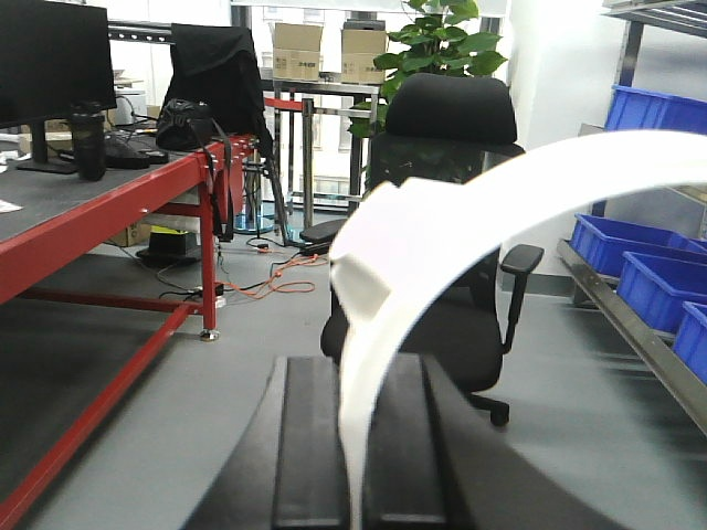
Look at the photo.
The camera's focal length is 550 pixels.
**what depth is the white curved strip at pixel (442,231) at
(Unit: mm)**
84 millimeters

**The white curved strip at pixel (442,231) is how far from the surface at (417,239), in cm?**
0.4 centimeters

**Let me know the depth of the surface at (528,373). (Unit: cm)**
218.6 centimeters

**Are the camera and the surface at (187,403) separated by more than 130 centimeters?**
yes

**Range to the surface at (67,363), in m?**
2.027 meters

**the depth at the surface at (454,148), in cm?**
176.2 centimeters

